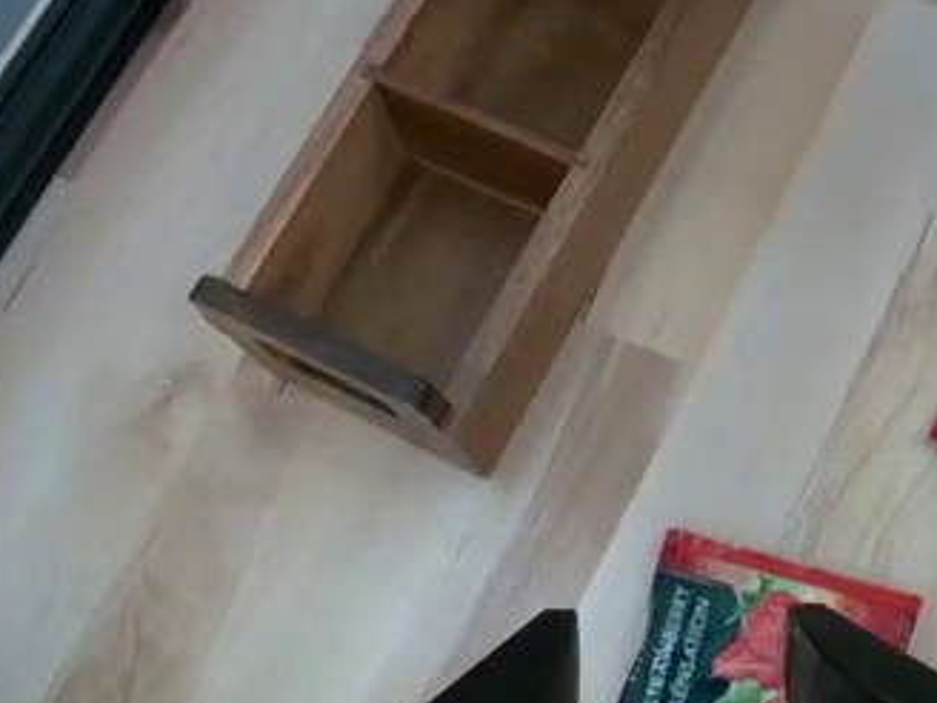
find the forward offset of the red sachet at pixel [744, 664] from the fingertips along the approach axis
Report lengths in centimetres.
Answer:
The along-axis distance from the fingertips to the red sachet at pixel [744, 664] works out to 12.9 cm.
